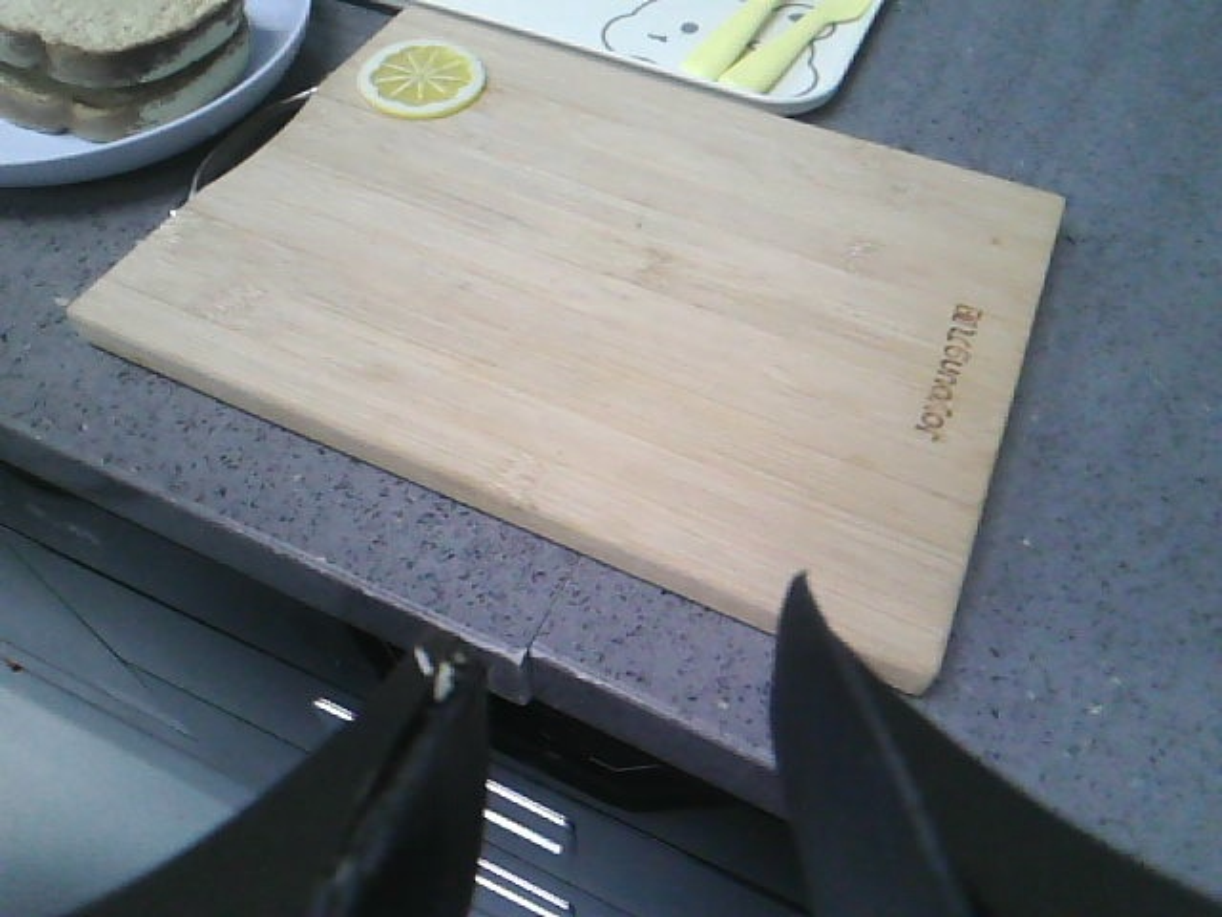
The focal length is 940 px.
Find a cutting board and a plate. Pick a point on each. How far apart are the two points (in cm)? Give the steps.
Cutting board: at (701, 335), depth ≈ 35.0 cm
Plate: at (35, 157), depth ≈ 38.7 cm
Offset in the image plane ≈ 27.9 cm
Depth offset = 38.7 - 35.0 = 3.7 cm
Distance = √(offset in the image plane² + depth offset²) = √(27.9² + 3.7²) = 28.1 cm
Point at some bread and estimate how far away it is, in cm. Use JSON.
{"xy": [83, 42], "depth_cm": 39.6}
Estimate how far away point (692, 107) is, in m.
0.43
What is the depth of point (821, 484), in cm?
31.2
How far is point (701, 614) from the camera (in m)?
0.30
